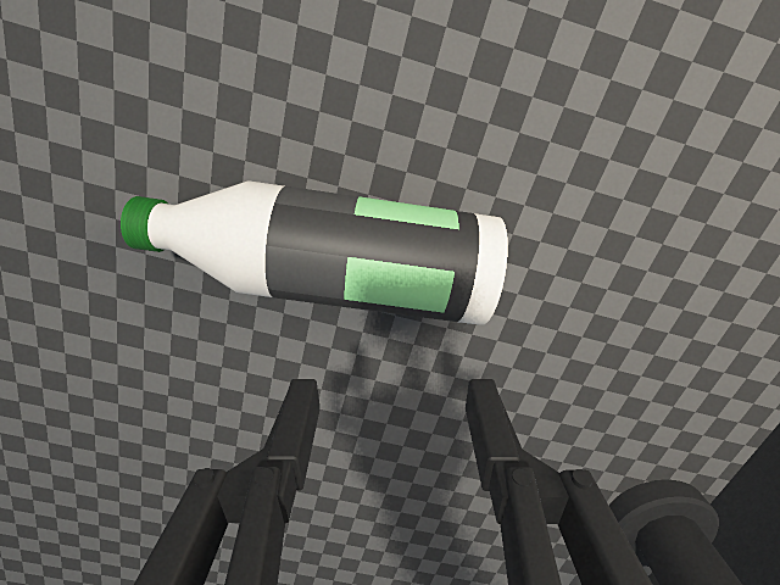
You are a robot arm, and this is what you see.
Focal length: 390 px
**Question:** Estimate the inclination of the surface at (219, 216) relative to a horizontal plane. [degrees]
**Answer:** 43

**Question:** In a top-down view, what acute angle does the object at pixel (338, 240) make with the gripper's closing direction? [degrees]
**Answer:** 8

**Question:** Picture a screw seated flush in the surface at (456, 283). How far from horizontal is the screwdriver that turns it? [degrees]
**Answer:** 87

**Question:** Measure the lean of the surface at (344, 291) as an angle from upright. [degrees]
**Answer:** 66

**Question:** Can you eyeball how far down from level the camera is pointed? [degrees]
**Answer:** 67

